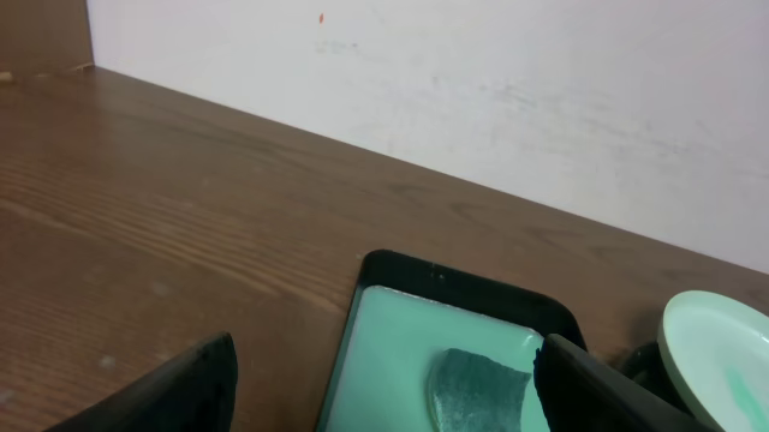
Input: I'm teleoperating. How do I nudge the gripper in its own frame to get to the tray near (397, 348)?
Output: 0.3in to the right, 5.9in down and 6.0in forward
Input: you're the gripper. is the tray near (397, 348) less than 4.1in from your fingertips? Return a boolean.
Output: false
